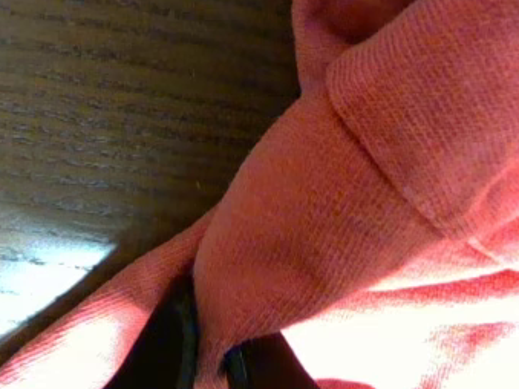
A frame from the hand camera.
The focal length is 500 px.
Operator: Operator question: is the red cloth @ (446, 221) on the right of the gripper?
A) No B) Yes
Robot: B) Yes
